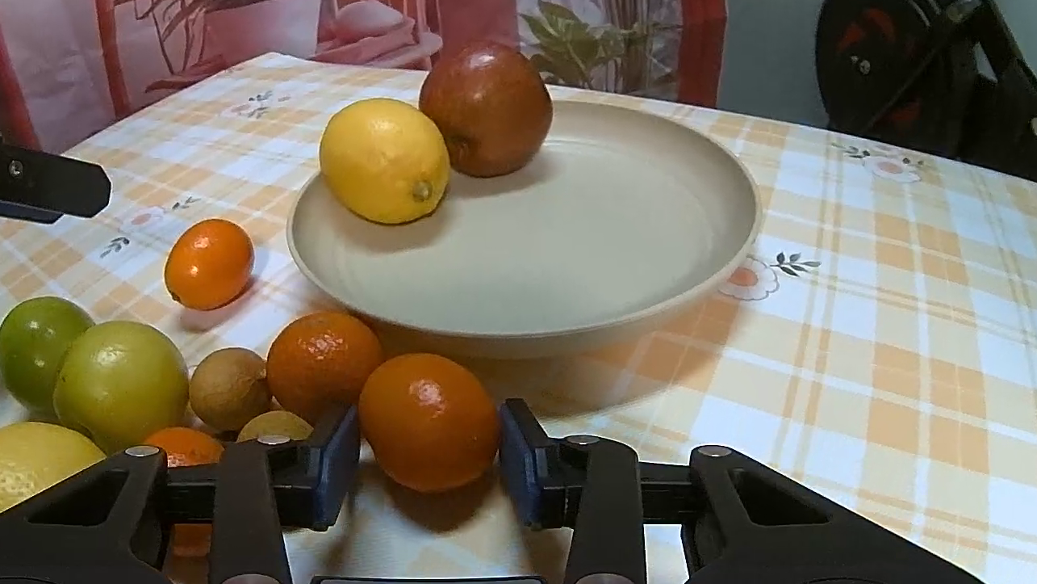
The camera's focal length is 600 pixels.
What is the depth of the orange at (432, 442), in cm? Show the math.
Physical size ≈ 3.2 cm
Opposite edges: (418, 353), (440, 493)
Apparent size = √((440 - 418)² + (493 - 353)²) = 142 px
Distance from the camera = focal length × physical size / apparent size = 600 × 3.2 / 142 = 13.5 cm
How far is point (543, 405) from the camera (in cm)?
18.1
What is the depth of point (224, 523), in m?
0.07
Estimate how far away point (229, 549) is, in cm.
6.5
